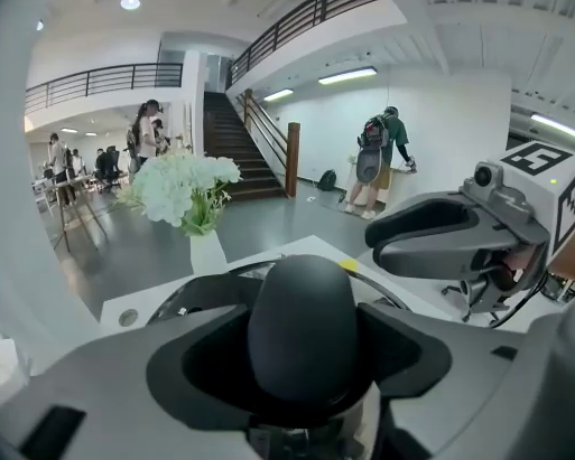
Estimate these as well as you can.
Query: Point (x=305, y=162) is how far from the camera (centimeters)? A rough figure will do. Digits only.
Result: 422
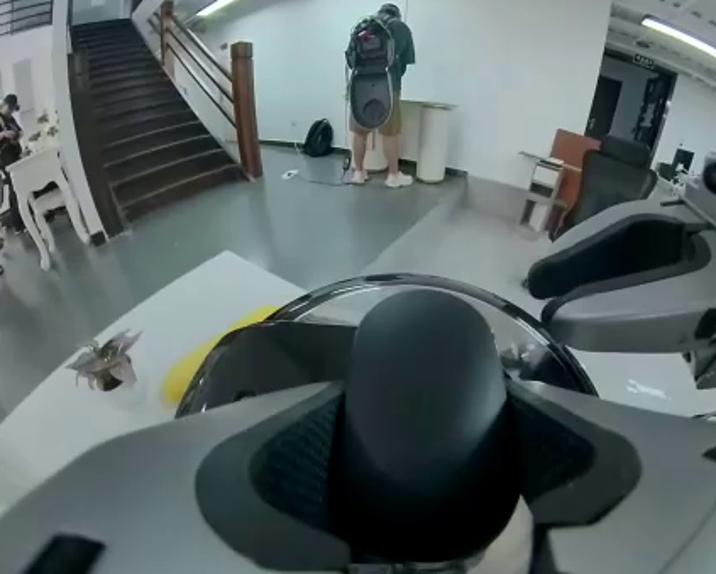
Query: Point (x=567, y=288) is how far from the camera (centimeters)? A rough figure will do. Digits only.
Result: 11
